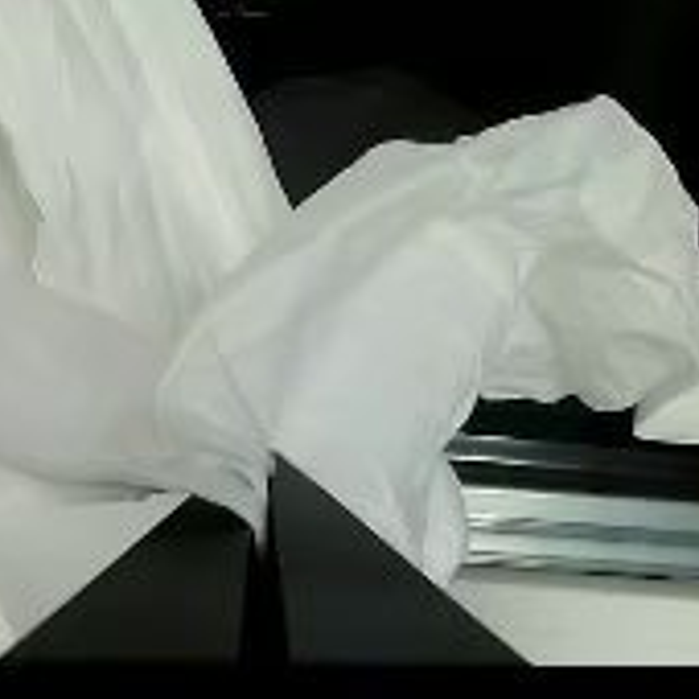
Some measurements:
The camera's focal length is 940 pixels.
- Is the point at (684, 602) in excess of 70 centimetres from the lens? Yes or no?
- no
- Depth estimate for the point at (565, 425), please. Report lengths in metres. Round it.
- 0.42 metres
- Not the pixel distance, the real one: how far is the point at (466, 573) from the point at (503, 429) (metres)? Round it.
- 0.07 metres
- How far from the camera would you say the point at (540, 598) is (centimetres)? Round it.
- 44 centimetres
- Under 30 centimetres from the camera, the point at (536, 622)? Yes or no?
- no
